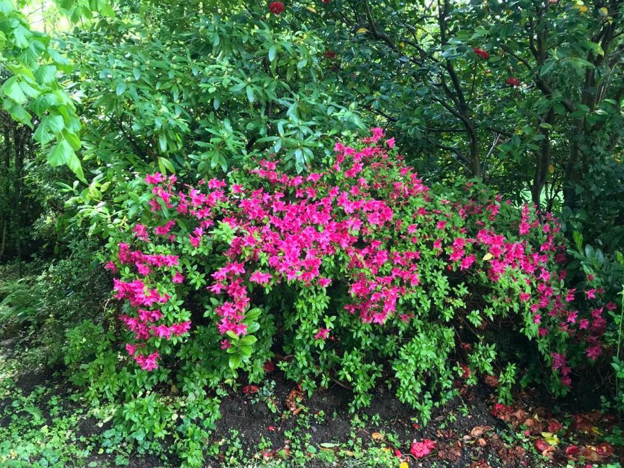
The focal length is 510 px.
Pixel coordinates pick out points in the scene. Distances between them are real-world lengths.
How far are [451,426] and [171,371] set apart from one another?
66.5 inches

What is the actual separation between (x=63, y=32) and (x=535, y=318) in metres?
3.62

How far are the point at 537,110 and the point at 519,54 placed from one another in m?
0.76

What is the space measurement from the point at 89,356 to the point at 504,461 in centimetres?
253

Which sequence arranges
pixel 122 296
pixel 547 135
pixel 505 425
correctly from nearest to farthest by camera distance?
1. pixel 122 296
2. pixel 505 425
3. pixel 547 135

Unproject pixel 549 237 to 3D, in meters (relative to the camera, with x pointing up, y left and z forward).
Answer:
(-0.02, -1.60, 3.45)

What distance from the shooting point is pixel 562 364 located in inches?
128

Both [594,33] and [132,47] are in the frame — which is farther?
[594,33]

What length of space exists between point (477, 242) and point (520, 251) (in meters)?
0.28

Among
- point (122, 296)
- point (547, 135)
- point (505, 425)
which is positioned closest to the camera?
point (122, 296)

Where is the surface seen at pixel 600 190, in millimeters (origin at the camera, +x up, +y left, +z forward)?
(301, -2011, 3550)

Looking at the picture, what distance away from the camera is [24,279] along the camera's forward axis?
187 inches

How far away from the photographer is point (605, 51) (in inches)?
140

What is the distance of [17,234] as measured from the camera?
19.5 feet

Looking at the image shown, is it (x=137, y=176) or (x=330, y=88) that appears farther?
(x=330, y=88)

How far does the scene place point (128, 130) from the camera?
3.10 m

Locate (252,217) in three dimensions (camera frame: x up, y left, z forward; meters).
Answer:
(0.09, 0.31, 2.65)

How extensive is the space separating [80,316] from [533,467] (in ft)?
9.63

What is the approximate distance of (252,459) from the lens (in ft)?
8.82

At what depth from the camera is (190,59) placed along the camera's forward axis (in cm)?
299

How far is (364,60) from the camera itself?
3.90 meters

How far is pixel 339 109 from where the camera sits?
3.21 m

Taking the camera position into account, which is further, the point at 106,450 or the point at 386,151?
the point at 386,151
